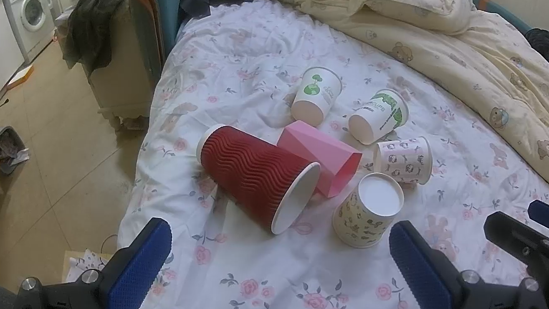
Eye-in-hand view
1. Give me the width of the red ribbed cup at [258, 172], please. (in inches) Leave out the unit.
2.8
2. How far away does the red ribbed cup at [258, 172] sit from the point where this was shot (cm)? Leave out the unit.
24.7
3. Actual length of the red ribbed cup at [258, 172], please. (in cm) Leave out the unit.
13.7
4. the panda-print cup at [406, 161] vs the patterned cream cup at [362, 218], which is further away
panda-print cup
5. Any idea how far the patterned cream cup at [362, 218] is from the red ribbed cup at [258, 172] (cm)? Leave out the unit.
11.4
